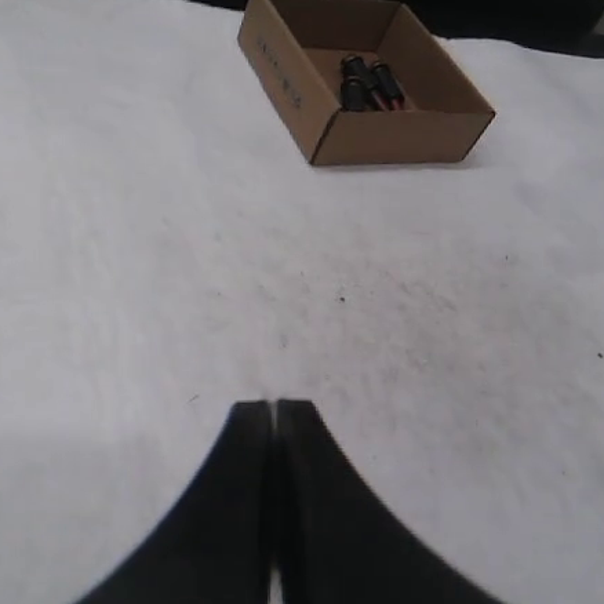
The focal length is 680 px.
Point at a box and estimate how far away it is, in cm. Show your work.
Pixel: (399, 139)
Edge pixels: (252, 68), (488, 103)
Size in pixels = sqrt((488 - 252)^2 + (103 - 68)^2) = 239 px
True size: about 18.2 cm
Distance = focal length * true size / size in pixels = 680 * 18.2 / 239 = 51.8 cm
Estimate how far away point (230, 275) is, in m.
0.381
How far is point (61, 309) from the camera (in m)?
0.331
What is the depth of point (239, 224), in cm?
41.1
